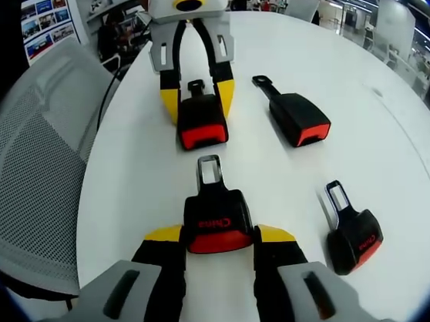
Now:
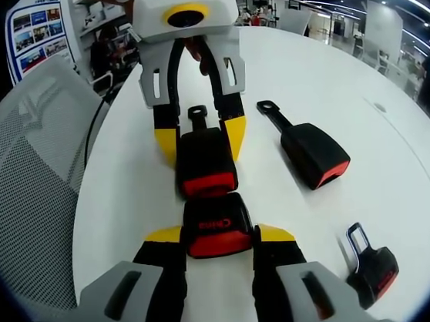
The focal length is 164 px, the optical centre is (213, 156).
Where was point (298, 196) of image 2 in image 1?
[281, 152]
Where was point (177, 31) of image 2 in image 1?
[182, 15]
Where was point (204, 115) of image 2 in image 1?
[201, 87]
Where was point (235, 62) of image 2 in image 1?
[226, 38]
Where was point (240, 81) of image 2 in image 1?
[230, 53]
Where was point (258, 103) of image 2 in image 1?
[253, 77]
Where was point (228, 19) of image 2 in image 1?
[220, 6]
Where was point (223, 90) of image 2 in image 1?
[216, 59]
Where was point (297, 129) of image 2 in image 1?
[283, 96]
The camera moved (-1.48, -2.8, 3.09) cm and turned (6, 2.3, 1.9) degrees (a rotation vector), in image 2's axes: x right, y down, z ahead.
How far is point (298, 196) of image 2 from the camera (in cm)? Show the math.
Match in image 1: (281, 152)
Lens distortion: too large to triangulate
Estimated depth ≈ 13.9 cm
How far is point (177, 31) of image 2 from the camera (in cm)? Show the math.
Match in image 1: (182, 15)
Lens distortion: too large to triangulate
Estimated depth ≈ 9.7 cm
